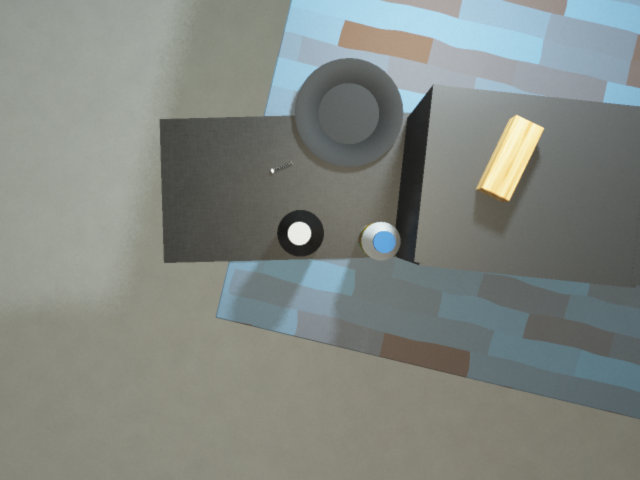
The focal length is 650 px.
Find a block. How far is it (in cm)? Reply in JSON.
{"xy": [510, 158], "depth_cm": 76.2}
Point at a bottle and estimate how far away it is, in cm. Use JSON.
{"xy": [379, 240], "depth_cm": 88.3}
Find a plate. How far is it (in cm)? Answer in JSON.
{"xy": [349, 112], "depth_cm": 102.6}
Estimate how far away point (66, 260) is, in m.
1.970
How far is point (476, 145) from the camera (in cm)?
79.3
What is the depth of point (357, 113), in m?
1.026
